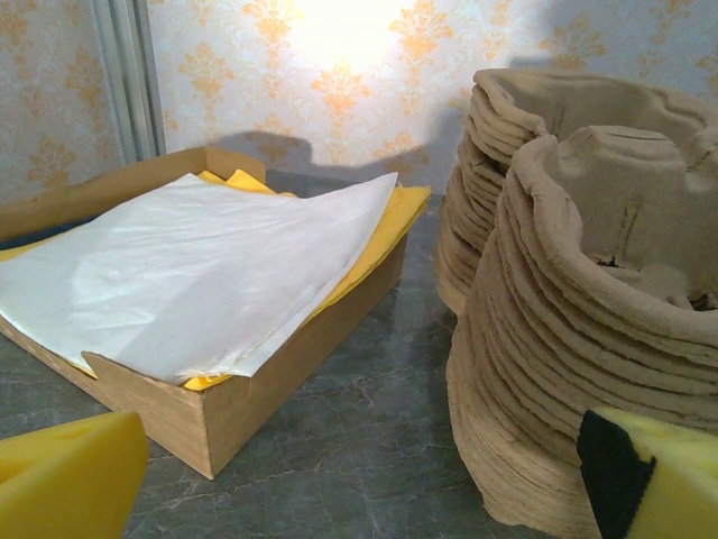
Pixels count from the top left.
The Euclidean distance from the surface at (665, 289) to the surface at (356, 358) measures 16.3 centimetres.
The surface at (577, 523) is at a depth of 14.5 centimetres.
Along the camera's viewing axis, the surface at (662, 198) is 16.4 centimetres out.
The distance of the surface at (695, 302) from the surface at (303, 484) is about 17.5 centimetres.
